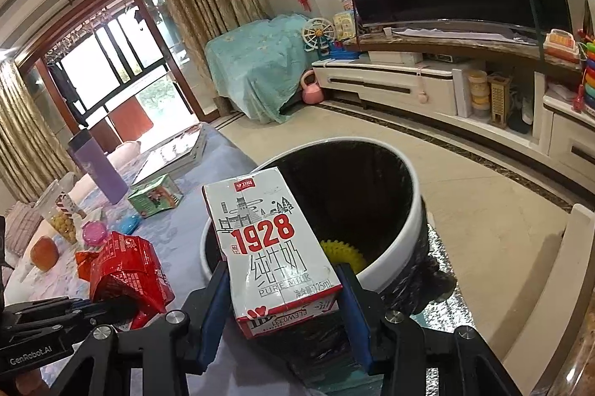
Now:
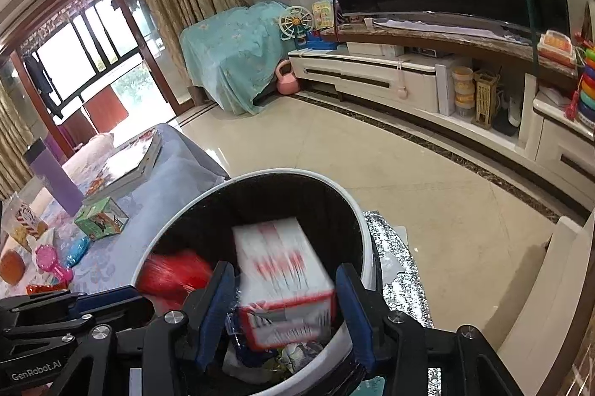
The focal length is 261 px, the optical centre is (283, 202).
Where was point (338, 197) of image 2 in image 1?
[386, 151]
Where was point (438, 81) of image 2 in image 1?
[455, 85]
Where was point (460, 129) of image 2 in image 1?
[477, 130]
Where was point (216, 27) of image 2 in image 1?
[241, 38]
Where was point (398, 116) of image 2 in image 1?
[420, 120]
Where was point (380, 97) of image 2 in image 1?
[402, 102]
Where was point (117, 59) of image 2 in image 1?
[141, 70]
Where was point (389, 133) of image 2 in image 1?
[411, 137]
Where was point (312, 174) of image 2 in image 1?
[363, 138]
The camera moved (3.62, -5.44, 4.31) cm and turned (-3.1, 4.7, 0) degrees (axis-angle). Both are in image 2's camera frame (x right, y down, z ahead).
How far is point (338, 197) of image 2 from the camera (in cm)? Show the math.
Same point in image 1: (386, 151)
Lens distortion: too large to triangulate
Depth by eye ≈ 18.0 cm
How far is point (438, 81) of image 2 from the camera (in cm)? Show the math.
Same point in image 1: (455, 85)
Lens distortion: too large to triangulate
Depth by eye ≈ 77.4 cm
